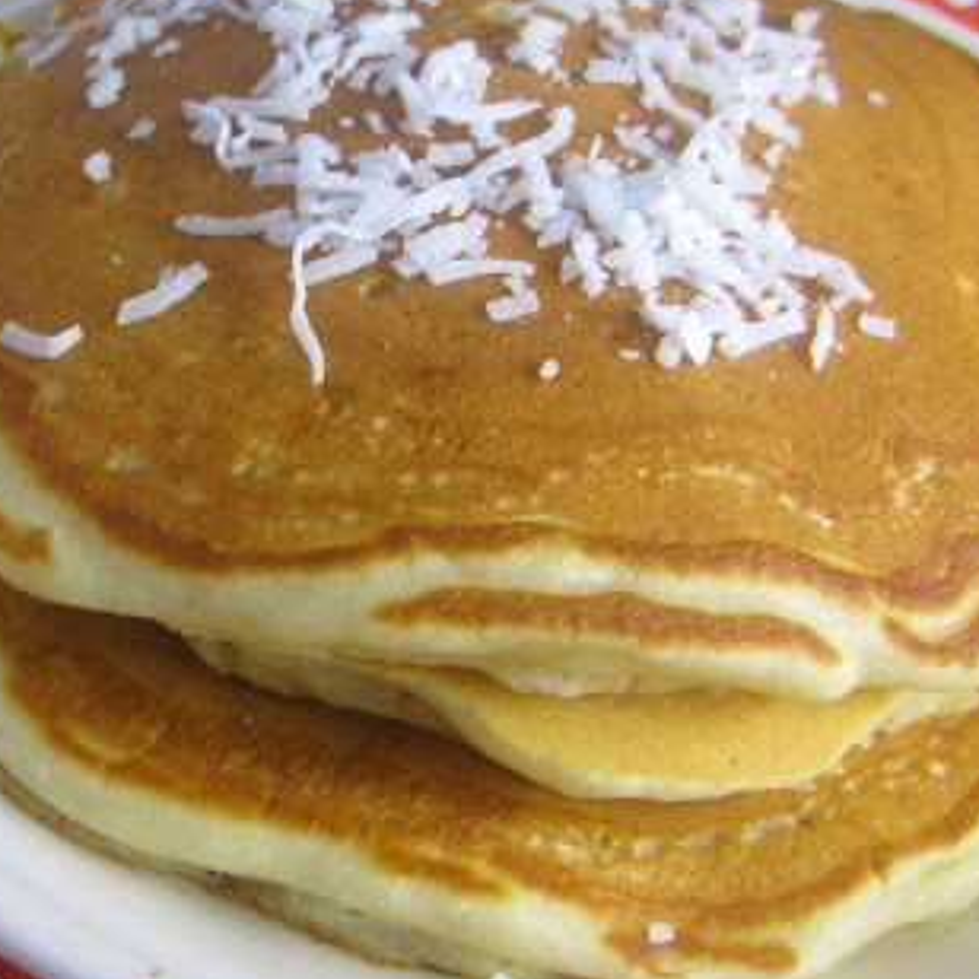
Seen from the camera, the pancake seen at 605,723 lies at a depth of 11 in.
